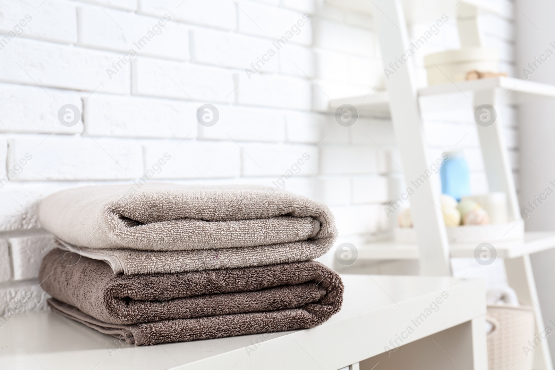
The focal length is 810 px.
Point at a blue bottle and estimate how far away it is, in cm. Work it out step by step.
Location: (455, 175)
Opposite edges: (453, 151), (457, 200)
Span in the image = sqrt((457 - 453)^2 + (200 - 151)^2) = 49 px
Physical span ≈ 11.2 cm
Distance = focal length * physical span / span in the image = 810 * 11.2 / 49 = 185.1 cm
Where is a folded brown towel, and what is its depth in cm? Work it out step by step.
Location: (192, 298)
Opposite edges: (43, 286), (341, 302)
Span in the image = sqrt((341 - 43)^2 + (302 - 286)^2) = 298 px
Physical span ≈ 36.5 cm
Distance = focal length * physical span / span in the image = 810 * 36.5 / 298 = 99.2 cm
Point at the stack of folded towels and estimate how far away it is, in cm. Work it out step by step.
Location: (189, 261)
Opposite edges: (45, 257), (338, 275)
Span in the image = sqrt((338 - 45)^2 + (275 - 257)^2) = 294 px
Physical span ≈ 36.2 cm
Distance = focal length * physical span / span in the image = 810 * 36.2 / 294 = 99.7 cm
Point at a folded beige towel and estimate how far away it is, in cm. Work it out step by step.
Location: (187, 225)
Opposite edges: (40, 221), (335, 230)
Span in the image = sqrt((335 - 40)^2 + (230 - 221)^2) = 295 px
Physical span ≈ 36.6 cm
Distance = focal length * physical span / span in the image = 810 * 36.6 / 295 = 100.5 cm
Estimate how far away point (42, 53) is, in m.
1.24
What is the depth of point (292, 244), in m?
1.04
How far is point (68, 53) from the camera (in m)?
1.27
